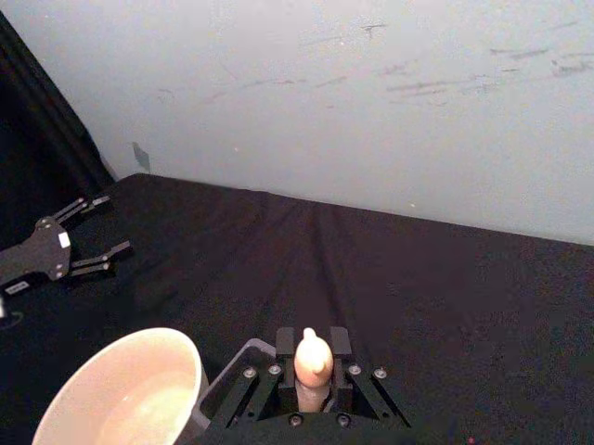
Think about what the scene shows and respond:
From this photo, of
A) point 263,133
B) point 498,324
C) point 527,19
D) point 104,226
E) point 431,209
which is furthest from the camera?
point 104,226

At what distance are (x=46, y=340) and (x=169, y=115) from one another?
396 millimetres

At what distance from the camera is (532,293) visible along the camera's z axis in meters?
0.318

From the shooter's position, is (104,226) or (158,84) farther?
(104,226)

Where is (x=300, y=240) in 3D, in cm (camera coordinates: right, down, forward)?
(0.6, 2.3, 47.2)

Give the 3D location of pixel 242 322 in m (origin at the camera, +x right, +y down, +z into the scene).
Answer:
(-0.056, 0.106, 0.390)

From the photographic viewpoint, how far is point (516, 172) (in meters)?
0.346

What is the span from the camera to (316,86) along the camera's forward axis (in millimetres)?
418

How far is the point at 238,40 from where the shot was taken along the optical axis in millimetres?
445

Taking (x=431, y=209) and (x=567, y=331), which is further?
(x=431, y=209)

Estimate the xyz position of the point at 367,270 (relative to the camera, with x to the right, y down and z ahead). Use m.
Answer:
(0.078, 0.052, 0.397)

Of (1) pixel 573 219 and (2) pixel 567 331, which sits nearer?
(2) pixel 567 331

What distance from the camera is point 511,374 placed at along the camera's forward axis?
27.0cm

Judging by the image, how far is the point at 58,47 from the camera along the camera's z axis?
717mm

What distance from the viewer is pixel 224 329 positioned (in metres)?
0.390

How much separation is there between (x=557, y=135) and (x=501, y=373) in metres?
0.201

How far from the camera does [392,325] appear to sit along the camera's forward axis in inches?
13.14

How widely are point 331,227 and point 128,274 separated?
0.306 m

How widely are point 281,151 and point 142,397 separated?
0.348 m

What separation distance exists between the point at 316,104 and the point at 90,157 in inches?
28.90

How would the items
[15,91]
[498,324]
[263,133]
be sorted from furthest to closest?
[15,91] > [263,133] > [498,324]

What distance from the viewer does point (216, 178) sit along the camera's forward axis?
67.6 centimetres

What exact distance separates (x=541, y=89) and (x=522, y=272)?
0.161m
